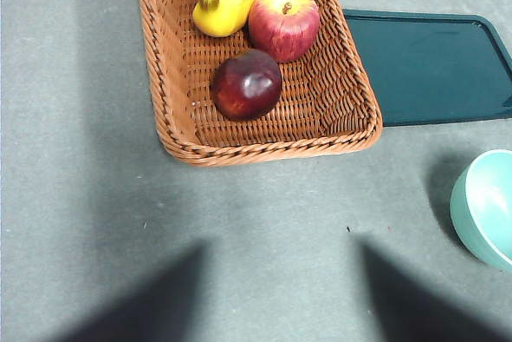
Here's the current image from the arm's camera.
Suppose someone pokes the basket @ 172,108 so it slides right in the picture; does it go toward the centre or away from the centre of the frame?

toward the centre

If the two vertical halves of the frame changed places, would the part of the basket @ 172,108 be found to the left of the centre line?

no

